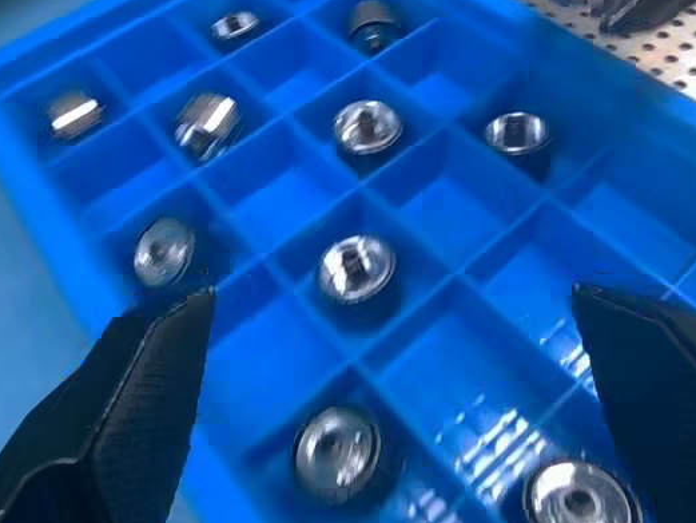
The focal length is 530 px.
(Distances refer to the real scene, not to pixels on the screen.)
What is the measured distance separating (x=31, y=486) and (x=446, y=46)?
0.910 ft

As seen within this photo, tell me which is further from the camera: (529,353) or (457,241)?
(457,241)

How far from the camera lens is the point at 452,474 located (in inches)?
6.74

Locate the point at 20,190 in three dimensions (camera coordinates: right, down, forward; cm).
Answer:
(-14.3, -3.1, 22.4)

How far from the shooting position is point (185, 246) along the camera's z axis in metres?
0.230

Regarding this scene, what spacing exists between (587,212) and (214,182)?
172mm

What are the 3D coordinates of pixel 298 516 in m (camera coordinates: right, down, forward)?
(-0.018, 0.090, 0.185)

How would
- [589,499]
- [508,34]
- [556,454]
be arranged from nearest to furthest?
1. [589,499]
2. [556,454]
3. [508,34]

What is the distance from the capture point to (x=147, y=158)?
274 mm

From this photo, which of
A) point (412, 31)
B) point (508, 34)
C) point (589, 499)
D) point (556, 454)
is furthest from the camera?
point (412, 31)

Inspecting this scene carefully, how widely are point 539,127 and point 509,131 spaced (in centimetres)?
1.4

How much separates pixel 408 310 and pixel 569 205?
0.096m

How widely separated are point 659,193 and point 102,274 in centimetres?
23.0

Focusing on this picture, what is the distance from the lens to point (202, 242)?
0.233m

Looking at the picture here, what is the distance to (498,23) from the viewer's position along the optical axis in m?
0.245

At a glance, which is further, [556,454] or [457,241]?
[457,241]

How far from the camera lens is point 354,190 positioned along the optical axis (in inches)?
8.84

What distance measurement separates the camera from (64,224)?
0.209 meters

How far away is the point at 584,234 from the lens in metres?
0.207

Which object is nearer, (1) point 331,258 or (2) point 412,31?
(1) point 331,258

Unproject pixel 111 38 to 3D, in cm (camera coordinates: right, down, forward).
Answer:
(-12.8, -12.1, 27.7)

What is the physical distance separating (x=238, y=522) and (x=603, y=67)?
8.69 inches

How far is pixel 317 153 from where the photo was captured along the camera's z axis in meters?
0.242
